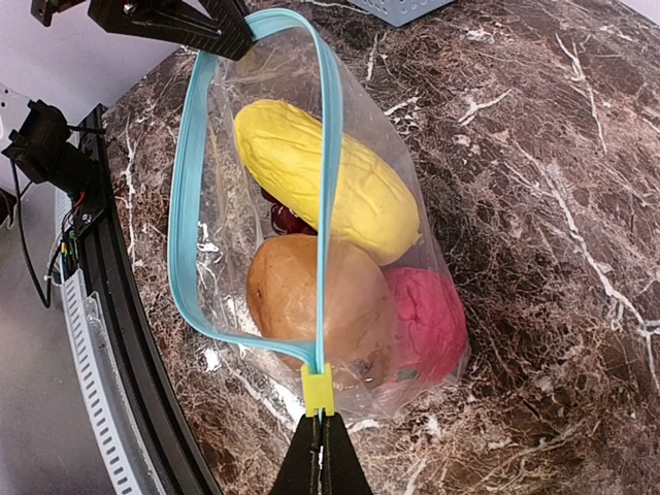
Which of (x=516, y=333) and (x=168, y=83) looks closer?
(x=516, y=333)

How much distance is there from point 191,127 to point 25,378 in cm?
46.4

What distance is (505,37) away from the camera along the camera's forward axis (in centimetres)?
30.3

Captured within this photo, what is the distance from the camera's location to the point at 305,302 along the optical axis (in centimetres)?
12.8

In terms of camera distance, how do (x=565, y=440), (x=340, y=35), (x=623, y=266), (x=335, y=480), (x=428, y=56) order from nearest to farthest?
(x=335, y=480) → (x=565, y=440) → (x=623, y=266) → (x=428, y=56) → (x=340, y=35)

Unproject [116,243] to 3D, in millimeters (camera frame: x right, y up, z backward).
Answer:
(-240, 5, -368)

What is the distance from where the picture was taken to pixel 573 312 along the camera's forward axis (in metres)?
0.198

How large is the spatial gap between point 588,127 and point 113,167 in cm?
56.4

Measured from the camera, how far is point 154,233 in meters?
0.351

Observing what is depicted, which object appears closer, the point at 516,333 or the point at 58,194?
the point at 516,333

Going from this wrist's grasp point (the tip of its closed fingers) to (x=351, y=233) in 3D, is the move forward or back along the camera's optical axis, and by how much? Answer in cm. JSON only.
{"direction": "forward", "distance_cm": 4.9}

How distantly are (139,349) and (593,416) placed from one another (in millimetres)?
381

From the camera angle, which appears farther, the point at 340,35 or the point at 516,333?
the point at 340,35

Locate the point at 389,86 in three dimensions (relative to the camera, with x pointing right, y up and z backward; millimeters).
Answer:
(69, 161, -322)

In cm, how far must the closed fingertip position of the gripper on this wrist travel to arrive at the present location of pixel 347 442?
2.1

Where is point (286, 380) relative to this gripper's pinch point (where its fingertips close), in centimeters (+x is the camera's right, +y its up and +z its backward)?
(-2.5, -4.5, -15.4)

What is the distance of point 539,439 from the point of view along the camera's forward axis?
176mm

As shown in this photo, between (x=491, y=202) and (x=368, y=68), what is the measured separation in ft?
0.652

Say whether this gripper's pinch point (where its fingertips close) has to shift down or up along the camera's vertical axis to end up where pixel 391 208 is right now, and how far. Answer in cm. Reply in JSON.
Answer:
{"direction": "up", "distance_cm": 6.9}

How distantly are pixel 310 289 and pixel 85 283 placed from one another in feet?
1.207

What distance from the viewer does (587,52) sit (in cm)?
26.3

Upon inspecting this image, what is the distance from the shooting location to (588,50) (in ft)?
0.865

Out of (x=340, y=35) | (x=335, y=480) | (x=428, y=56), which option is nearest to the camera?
(x=335, y=480)

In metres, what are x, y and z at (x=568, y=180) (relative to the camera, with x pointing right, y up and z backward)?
(0.198, 0.054, -0.230)

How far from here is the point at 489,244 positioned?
23.7cm

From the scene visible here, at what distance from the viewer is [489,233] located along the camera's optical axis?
0.240 m

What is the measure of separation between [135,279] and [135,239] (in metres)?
0.050
